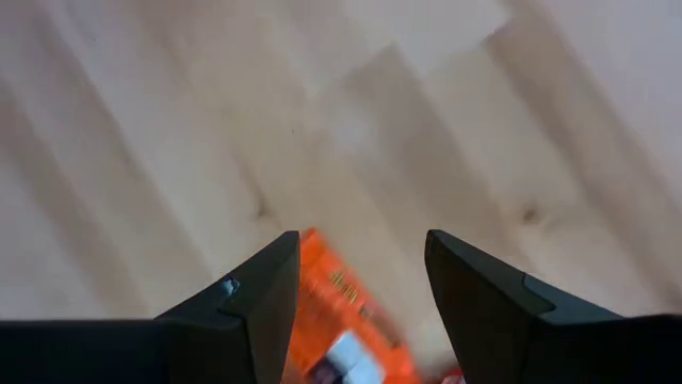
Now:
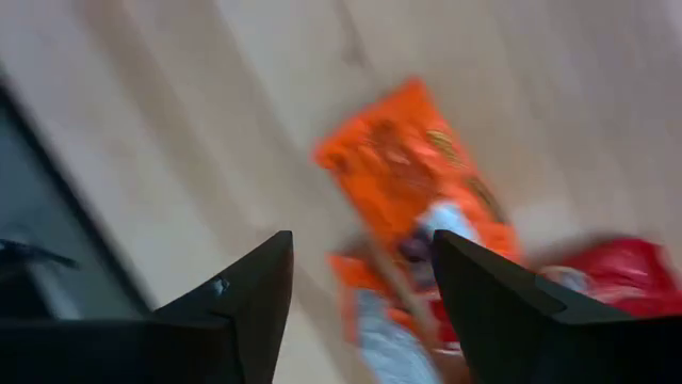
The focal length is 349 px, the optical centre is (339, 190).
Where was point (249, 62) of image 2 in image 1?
[181, 220]
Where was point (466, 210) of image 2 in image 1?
[365, 340]
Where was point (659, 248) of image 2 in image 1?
hidden
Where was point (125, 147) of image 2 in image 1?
[63, 295]
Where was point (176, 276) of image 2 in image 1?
out of view
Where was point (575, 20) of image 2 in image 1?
[423, 189]
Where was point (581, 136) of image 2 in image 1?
hidden
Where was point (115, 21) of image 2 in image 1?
[62, 188]
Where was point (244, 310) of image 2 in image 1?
on the gripper
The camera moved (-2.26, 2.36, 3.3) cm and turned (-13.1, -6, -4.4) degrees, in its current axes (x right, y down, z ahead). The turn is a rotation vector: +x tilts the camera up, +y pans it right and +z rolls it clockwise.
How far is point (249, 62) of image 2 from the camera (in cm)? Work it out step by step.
In image 1: (181, 220)
Lens distortion: small
Corrected for the turn = (181, 220) rotated by (13.1, 6, 4.4) degrees = (223, 130)
Disparity in y = 130 - 62 = 68 px
Pixels from centre = 130 - 190 = -60 px
Depth = (focal length * move down - pixels from centre * move ahead) / disparity = (349 * 2.36 - (-60) * 3.3) / 68 = (823.64 - (-198)) / 68 = 1021.64 / 68 = 15.0 cm
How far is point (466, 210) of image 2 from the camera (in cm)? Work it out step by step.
In image 1: (365, 340)
Lens distortion: small
Corrected for the turn = (365, 340) rotated by (13.1, 6, 4.4) degrees = (391, 256)
Disparity in x = 391 - 466 = -75 px
Pixels from centre = 391 - 339 = 52 px
Depth = (focal length * move right - pixels from centre * move ahead) / disparity = (349 * (-2.26) - 52 * 3.3) / (-75) = (-788.74 - 171.6) / (-75) = -960.34 / (-75) = 12.8 cm
